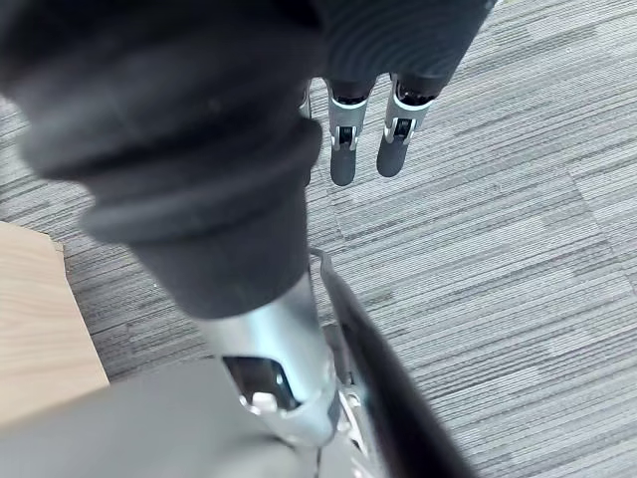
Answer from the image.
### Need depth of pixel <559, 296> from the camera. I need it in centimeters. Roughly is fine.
about 52 cm

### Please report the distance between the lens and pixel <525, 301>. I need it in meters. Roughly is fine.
about 0.53 m

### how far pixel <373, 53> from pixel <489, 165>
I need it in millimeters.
about 625 mm

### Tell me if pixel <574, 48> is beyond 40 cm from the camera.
yes

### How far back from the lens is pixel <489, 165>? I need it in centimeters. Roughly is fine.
about 58 cm

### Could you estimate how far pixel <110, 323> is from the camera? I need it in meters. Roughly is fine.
about 0.62 m

